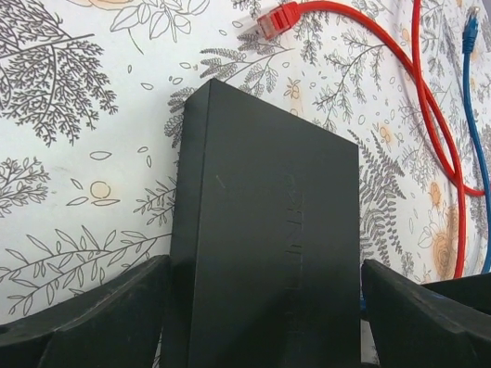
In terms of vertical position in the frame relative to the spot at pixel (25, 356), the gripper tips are further up.
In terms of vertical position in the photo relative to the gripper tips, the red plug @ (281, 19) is further up.
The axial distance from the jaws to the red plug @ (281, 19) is 0.130 metres.
